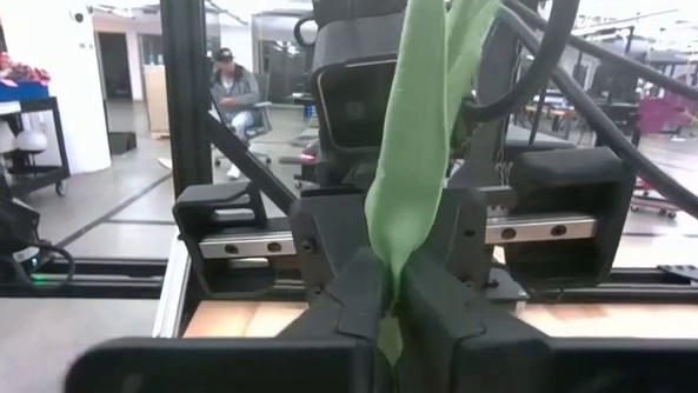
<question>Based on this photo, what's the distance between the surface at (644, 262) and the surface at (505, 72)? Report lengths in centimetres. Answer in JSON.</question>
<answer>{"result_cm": 44.0}</answer>
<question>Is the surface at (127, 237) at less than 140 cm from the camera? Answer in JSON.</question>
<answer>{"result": false}</answer>
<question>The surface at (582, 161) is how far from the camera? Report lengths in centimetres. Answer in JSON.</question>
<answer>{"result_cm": 15.2}</answer>
